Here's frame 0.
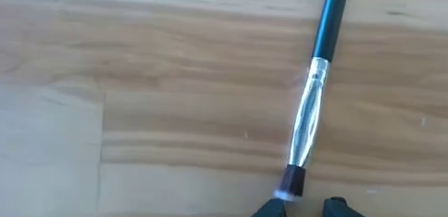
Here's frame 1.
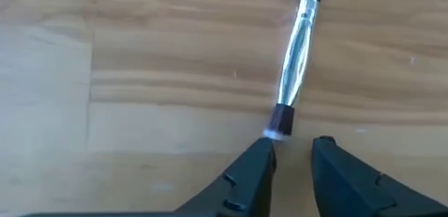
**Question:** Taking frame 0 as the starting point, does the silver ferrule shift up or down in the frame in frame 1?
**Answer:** Up.

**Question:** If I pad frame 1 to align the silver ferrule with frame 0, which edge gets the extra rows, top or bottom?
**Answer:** Top.

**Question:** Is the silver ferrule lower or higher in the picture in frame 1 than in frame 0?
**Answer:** Higher.

